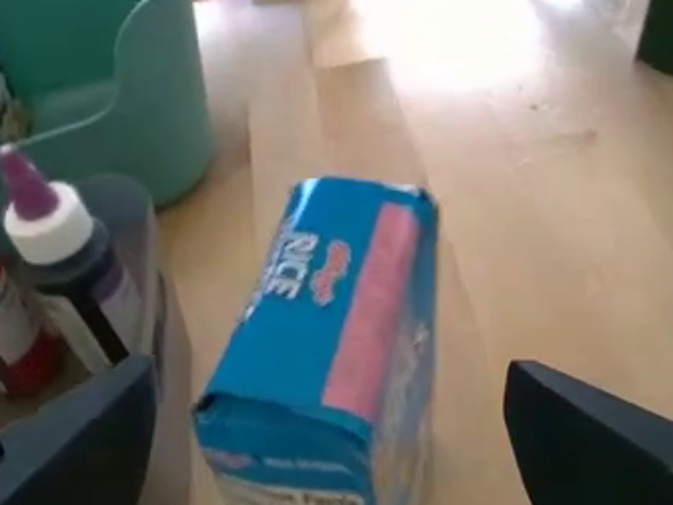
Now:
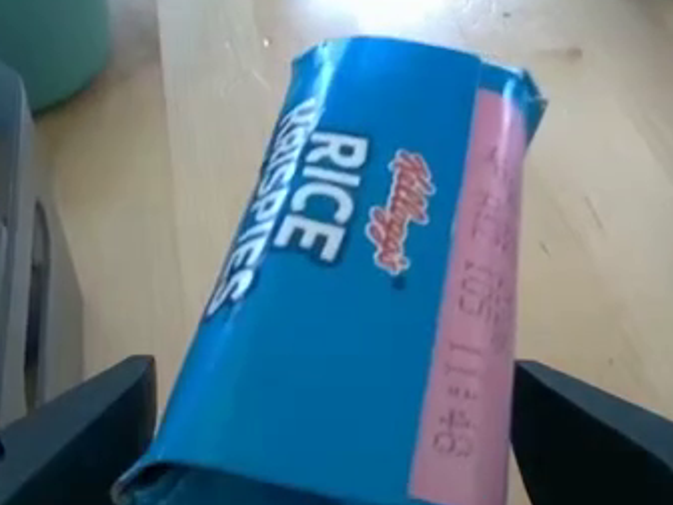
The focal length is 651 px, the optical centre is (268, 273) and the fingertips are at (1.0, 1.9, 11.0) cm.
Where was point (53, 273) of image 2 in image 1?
[168, 320]
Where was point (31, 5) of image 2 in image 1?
[155, 135]
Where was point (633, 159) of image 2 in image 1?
[635, 221]
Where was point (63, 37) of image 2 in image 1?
[178, 154]
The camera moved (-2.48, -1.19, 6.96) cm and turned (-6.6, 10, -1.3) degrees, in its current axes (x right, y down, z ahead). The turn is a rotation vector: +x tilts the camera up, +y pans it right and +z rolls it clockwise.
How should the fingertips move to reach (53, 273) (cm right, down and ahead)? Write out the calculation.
Same point in image 1: (168, 320)
Lens distortion: small
With the camera's turn undone = (168, 320) rotated by (6.6, -10, 1.3) degrees = (47, 241)
Parallax in y = 241 - 273 = -32 px
Pixels from centre = 241 - 273 = -32 px
Depth = (focal length × move down - pixels from centre × move ahead) / parallax = (651 × (-1.19) - (-32) × 6.96) / (-32) = (-774.69 - (-222.72)) / (-32) = -551.97 / (-32) = 17.2 cm
Right of the camera = (x - centre x) × depth / focal length = (53 - 268) × 17.2 / 651 = -5.7 cm
Down from the camera = (y - centre y) × depth / focal length = (273 - 273) × 17.2 / 651 = 0.0 cm
From the fingertips = (right, down, depth) - fingertips = (-5.7, 0.0, 17.2) - (1.0, 1.9, 11.0) = (-6.7, -1.9, 6.2) cm
Would the fingertips close on that exact spot? no
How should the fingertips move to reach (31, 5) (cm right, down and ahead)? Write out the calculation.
Same point in image 1: (155, 135)
Lens distortion: small, but the point shifts too little to triangulate reliably
Depth by eye ≈ 23.1 cm
Right of the camera = (x - centre x) × depth / focal length = (31 - 268) × 23.1 / 651 = -8.4 cm
Down from the camera = (y - centre y) × depth / focal length = (5 - 273) × 23.1 / 651 = -9.5 cm
From the fingertips = (right, down, depth) - fingertips = (-8.4, -9.5, 23.1) - (1.0, 1.9, 11.0) = (-9.4, -11.4, 12.1) cm
Would the fingertips close on that exact spot? no
